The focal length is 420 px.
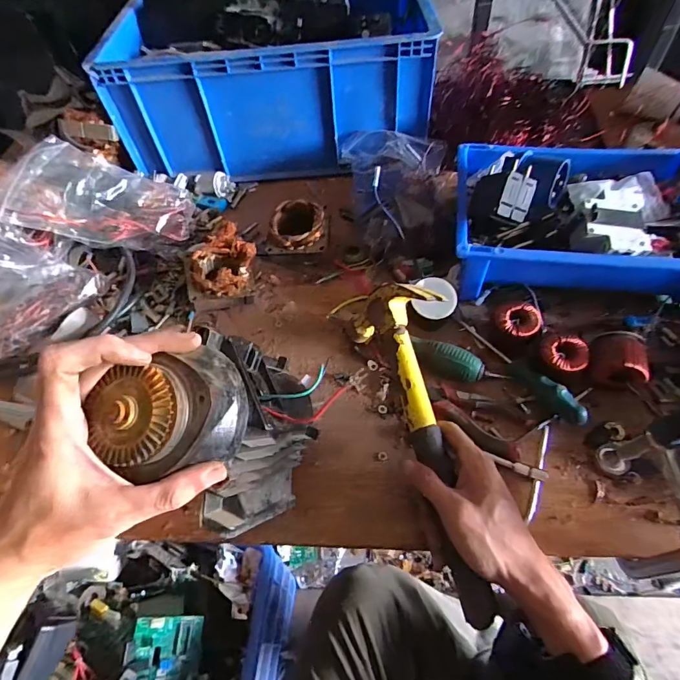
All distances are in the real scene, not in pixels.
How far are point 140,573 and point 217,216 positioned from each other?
59.5cm

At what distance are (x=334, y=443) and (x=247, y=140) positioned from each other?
19.02 inches

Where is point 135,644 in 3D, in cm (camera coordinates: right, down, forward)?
(-26.9, 40.1, 55.8)

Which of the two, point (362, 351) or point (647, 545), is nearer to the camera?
point (647, 545)

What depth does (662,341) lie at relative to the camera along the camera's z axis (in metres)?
0.493

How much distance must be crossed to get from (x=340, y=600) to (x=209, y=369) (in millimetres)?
444

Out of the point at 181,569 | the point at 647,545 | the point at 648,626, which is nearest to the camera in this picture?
the point at 647,545

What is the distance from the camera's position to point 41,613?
28.2cm

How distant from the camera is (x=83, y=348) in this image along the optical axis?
0.734 feet

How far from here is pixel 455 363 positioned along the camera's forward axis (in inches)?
17.92

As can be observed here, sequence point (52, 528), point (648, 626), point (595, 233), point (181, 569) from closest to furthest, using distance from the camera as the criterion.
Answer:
point (52, 528), point (595, 233), point (181, 569), point (648, 626)

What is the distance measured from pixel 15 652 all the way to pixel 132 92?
0.637 meters

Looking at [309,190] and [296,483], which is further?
[309,190]

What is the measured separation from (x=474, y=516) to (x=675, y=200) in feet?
1.605

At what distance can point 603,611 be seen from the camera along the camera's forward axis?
1.693ft

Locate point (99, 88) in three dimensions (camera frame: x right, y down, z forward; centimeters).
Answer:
(-33.0, -34.5, 58.3)

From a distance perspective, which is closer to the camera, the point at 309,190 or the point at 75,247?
the point at 75,247

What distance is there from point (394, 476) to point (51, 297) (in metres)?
0.466

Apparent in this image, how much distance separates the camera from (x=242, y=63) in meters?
0.565

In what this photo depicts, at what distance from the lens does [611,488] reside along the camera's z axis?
393 mm

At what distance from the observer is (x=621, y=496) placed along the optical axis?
1.273ft

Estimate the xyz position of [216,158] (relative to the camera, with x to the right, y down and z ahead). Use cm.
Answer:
(-19.6, -28.9, 67.5)

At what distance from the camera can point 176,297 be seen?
1.857 ft
